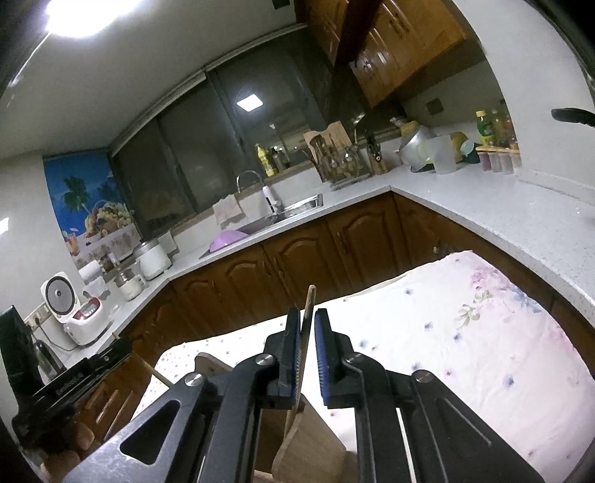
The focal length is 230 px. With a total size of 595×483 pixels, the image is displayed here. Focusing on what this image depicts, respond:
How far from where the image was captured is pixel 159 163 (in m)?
1.720

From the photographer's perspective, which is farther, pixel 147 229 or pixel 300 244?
pixel 147 229

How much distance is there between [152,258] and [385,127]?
2002 mm

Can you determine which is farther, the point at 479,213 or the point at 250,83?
the point at 250,83

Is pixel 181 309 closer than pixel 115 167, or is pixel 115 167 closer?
pixel 181 309

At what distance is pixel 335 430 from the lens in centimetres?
21.7

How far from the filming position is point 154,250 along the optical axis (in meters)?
1.465

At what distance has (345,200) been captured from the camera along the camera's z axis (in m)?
1.067

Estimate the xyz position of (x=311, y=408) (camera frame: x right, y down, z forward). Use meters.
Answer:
(0.007, 0.116, 0.146)

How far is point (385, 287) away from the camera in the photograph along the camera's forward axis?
16.23 inches

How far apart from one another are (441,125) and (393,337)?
1373 millimetres

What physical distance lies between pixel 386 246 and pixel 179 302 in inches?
51.81

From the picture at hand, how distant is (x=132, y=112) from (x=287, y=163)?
1585 mm

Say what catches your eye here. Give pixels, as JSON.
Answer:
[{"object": "wooden spatula handle", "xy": [308, 308]}]

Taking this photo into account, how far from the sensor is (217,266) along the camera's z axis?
124.6cm

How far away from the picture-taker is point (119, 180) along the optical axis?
5.573 feet

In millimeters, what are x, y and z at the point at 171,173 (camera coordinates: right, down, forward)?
(-1189, -748, 1751)

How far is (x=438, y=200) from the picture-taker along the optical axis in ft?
1.889
